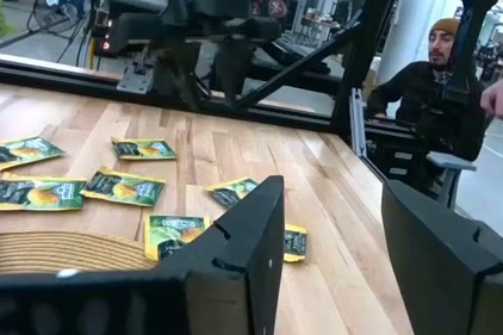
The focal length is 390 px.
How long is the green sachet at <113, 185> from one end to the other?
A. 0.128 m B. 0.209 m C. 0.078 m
C.
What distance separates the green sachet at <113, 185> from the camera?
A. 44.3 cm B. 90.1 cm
A.
